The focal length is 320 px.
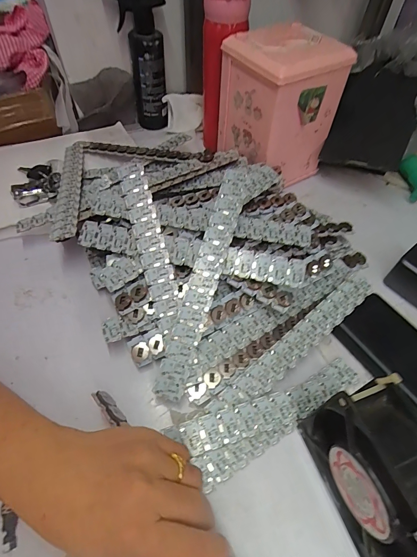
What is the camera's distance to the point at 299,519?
27.6 cm

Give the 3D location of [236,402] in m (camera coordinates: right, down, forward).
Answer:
(0.027, 0.122, 0.319)

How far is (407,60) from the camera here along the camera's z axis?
0.470 metres

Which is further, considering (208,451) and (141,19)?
(141,19)

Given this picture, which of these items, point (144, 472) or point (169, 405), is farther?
point (169, 405)

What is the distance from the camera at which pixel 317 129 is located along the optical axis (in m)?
0.466

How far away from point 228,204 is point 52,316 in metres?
0.241

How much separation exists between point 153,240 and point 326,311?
8.16 inches

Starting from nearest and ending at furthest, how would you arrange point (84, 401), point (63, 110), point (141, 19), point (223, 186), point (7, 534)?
point (7, 534) → point (84, 401) → point (223, 186) → point (141, 19) → point (63, 110)

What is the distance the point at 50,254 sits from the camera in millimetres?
421

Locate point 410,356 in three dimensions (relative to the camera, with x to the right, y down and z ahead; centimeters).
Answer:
(21.3, 8.2, 34.3)

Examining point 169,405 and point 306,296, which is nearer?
point 169,405

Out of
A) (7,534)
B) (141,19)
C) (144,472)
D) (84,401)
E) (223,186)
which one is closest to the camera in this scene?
(144,472)

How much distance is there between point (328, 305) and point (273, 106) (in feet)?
0.803

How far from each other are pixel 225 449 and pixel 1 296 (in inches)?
12.22

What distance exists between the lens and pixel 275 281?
339 mm

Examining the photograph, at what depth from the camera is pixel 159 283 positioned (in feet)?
1.132

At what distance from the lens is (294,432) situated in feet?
1.018

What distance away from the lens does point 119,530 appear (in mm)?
188

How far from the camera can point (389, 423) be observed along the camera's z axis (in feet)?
0.722

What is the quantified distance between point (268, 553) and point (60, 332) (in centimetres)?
28.9

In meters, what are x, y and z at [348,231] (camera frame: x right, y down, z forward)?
(0.179, -0.060, 0.414)

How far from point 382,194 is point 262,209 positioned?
9.82 inches
